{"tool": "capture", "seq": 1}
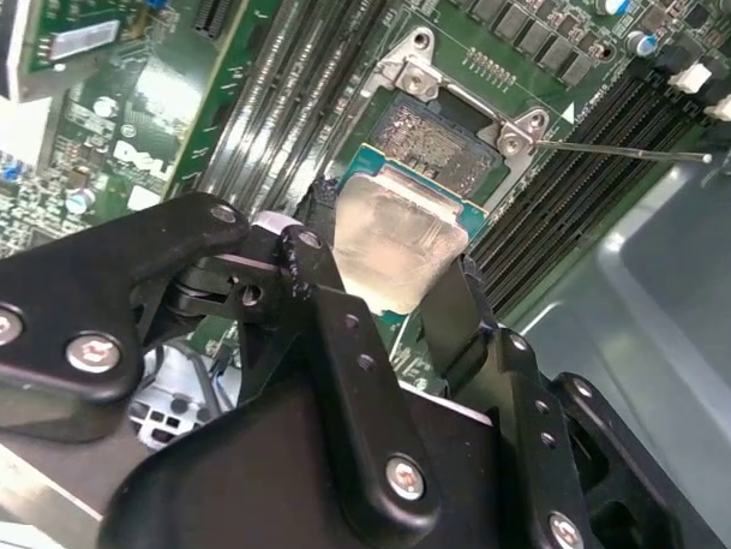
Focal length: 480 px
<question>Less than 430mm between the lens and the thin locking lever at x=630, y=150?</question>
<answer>Yes.</answer>
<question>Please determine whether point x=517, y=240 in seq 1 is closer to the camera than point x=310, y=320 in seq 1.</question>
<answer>No.</answer>
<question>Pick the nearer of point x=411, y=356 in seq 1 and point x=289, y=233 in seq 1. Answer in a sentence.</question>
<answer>That would be point x=289, y=233 in seq 1.</answer>
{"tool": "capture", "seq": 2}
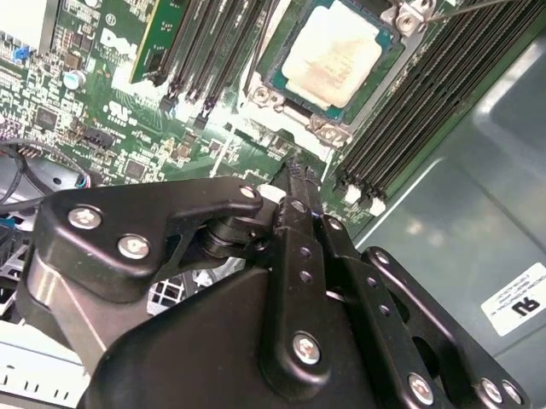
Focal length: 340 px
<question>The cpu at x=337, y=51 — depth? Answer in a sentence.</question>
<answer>It's roughly 177mm from the lens.</answer>
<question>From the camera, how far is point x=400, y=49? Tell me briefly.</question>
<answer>Close to 183mm.</answer>
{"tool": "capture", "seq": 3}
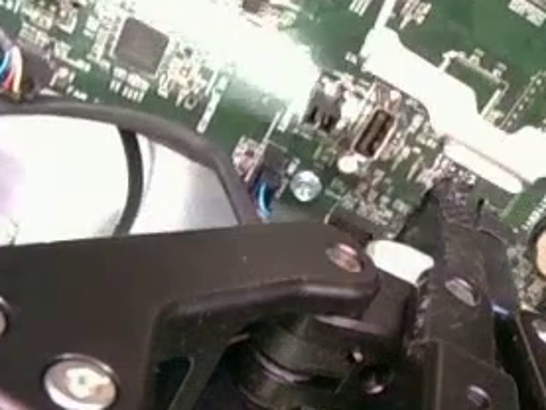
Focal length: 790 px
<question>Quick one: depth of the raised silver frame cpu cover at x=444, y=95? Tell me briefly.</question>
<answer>About 146mm from the camera.</answer>
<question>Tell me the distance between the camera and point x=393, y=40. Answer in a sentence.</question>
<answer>Its depth is about 148mm.</answer>
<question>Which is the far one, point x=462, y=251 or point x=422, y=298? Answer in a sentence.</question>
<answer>It's point x=462, y=251.</answer>
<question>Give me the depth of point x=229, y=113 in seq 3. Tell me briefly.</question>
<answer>206mm, roughly.</answer>
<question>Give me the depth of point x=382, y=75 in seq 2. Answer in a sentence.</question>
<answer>It's about 190mm away.</answer>
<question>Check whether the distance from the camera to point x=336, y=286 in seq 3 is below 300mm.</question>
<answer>Yes.</answer>
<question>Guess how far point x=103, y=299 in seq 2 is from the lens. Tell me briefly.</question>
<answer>Estimated at 66mm.</answer>
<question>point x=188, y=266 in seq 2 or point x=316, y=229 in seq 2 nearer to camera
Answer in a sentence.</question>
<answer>Point x=188, y=266 in seq 2 is nearer.</answer>
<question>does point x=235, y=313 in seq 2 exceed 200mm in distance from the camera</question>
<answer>No.</answer>
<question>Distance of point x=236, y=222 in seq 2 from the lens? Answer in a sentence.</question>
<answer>The camera is 110mm from point x=236, y=222 in seq 2.</answer>
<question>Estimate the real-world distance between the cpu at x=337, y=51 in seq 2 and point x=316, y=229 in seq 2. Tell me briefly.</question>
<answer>Roughly 103mm in a straight line.</answer>
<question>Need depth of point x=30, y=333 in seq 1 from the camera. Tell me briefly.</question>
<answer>About 57mm from the camera.</answer>
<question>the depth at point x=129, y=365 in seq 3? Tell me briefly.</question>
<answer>Looks like 76mm.</answer>
